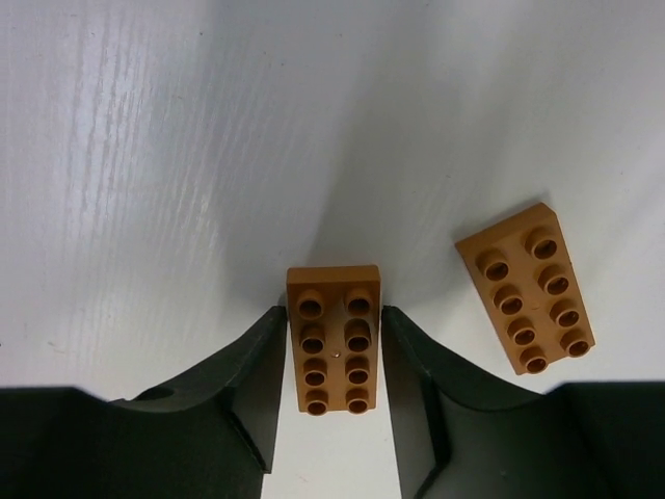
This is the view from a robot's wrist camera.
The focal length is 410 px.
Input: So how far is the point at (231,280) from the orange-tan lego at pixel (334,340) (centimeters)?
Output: My estimate is 4.2 centimeters.
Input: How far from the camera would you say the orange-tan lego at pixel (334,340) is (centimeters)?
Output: Around 14.5 centimeters.
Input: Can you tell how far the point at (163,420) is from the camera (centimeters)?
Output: The point at (163,420) sits about 4.4 centimeters away.
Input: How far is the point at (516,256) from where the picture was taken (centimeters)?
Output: It's about 13.2 centimeters away.
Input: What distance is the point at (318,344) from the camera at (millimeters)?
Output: The depth is 146 millimeters.
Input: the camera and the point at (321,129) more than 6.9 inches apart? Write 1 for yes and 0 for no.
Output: 0
